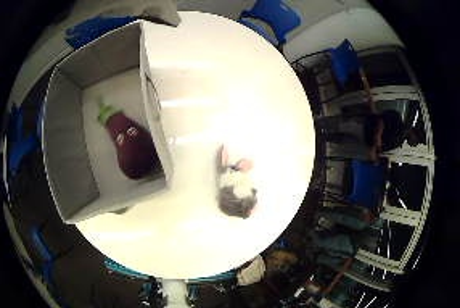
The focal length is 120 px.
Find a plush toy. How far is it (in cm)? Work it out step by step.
Pixel: (237, 194)
Opposite edges: (220, 182), (250, 180)
Span in pixels = √((250 − 220)² + (182 − 180)²) = 30 px
Actual span ≈ 7.8 cm
Distance from the camera = focal length × actual span / span in pixels = 120 × 7.8 / 30 = 31.2 cm
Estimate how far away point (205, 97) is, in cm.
31.0
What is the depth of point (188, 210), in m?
0.317
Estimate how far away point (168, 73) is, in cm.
26.8
